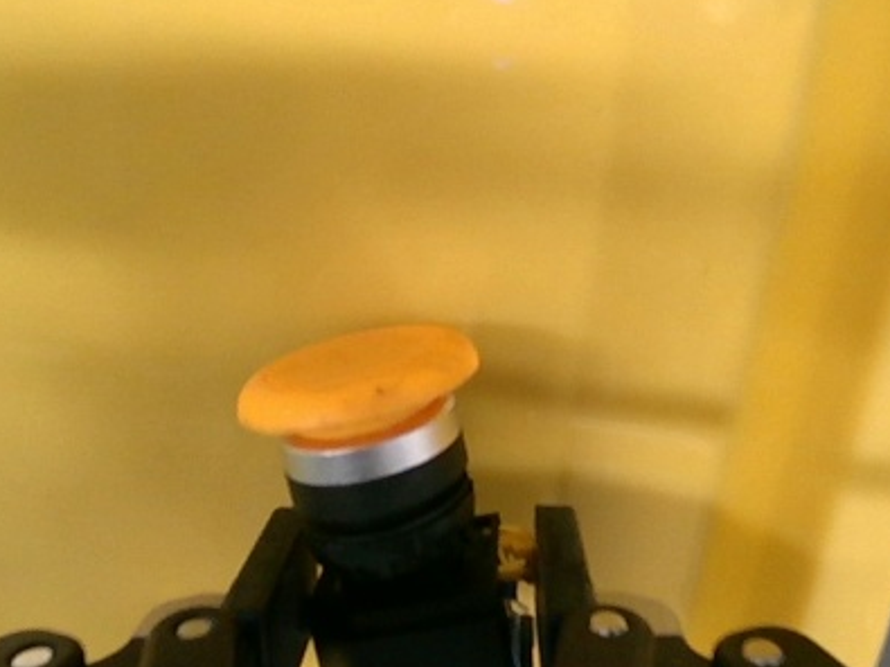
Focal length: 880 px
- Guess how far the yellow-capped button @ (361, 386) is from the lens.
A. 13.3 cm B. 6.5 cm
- A
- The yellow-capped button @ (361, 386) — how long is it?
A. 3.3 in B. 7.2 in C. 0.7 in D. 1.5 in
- D
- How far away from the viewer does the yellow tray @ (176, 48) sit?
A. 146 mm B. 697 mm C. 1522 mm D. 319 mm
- A
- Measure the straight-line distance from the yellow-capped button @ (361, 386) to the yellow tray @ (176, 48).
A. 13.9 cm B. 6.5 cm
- B
